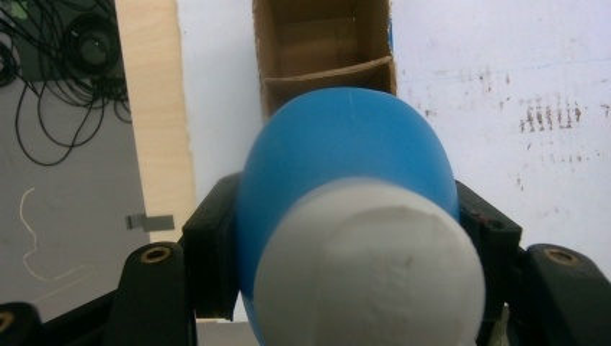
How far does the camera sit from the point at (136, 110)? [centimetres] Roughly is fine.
approx. 43 centimetres
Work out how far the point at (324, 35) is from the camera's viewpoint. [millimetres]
approx. 384 millimetres
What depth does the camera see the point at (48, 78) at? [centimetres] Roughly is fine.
approx. 112 centimetres
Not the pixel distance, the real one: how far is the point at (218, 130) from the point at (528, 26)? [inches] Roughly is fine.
approx. 16 inches
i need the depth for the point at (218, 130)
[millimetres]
approx. 407 millimetres
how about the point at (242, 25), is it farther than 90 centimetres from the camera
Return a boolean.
false
